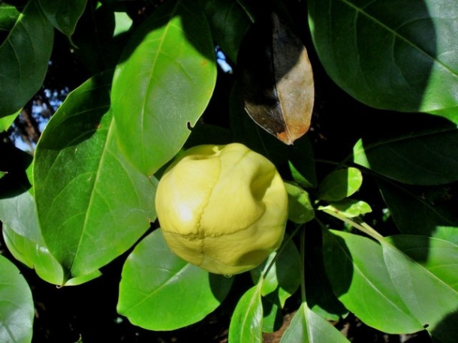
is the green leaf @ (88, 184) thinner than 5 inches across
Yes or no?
Yes.
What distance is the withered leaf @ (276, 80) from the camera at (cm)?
I'd say 43.3 centimetres.
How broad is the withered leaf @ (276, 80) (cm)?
4.1 centimetres, roughly.
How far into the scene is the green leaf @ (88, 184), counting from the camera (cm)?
46.6 centimetres, roughly.
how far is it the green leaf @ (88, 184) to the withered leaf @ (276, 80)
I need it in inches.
Best guess: 5.1 inches.
